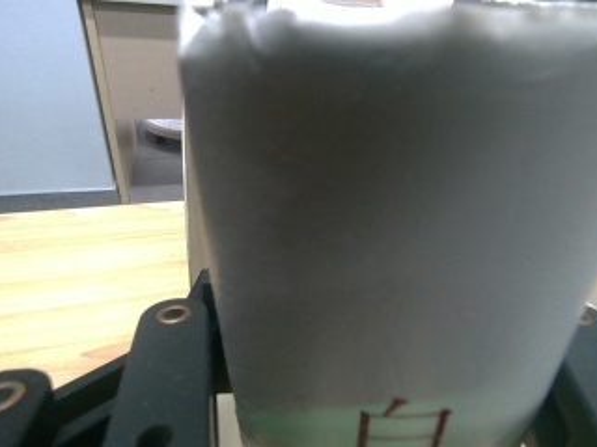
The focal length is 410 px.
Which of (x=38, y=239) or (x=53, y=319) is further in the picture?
(x=38, y=239)

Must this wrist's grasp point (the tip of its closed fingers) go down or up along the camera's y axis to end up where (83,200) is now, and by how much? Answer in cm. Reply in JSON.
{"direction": "up", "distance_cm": 9.0}

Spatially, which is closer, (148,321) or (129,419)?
(129,419)

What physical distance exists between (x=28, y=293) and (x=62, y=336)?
2.16 inches

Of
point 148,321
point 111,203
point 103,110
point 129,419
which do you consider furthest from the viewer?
point 111,203

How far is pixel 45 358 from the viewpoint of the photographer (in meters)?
0.247

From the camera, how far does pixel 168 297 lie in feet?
0.979

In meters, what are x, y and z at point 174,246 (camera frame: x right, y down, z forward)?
(-0.106, 0.020, 0.348)

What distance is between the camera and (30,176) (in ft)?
4.418

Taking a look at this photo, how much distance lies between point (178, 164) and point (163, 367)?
1853mm

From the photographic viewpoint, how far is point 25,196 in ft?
4.570

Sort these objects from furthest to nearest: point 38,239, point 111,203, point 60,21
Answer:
1. point 111,203
2. point 60,21
3. point 38,239

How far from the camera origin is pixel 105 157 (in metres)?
1.393

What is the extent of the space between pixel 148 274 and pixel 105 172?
1.256 metres

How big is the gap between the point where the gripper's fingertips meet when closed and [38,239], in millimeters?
327

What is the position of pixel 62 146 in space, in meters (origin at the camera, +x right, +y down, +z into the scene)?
(-0.770, -0.253, 1.326)

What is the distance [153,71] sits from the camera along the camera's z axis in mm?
1316

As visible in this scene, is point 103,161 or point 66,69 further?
point 103,161

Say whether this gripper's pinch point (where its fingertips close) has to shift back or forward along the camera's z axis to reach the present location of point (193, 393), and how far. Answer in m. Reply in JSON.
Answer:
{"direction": "back", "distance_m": 0.054}

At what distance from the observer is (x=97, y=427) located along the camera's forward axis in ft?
0.216

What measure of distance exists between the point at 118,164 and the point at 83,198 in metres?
0.173

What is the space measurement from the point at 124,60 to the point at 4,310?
119.6cm

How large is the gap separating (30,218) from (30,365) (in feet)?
0.578

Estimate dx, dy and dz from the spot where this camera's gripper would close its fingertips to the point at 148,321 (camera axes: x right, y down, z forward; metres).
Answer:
(-0.039, 0.011, -0.037)

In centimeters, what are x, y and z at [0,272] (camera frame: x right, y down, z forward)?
(-22.5, 3.7, 30.7)

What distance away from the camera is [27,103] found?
1.230 m

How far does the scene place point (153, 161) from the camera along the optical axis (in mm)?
1833
